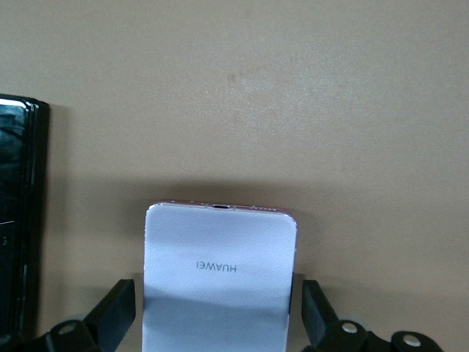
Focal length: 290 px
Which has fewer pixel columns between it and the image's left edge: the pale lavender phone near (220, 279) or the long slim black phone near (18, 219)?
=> the long slim black phone
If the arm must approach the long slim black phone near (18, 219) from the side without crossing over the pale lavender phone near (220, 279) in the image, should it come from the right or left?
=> left
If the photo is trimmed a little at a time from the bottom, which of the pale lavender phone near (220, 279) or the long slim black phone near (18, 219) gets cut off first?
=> the pale lavender phone
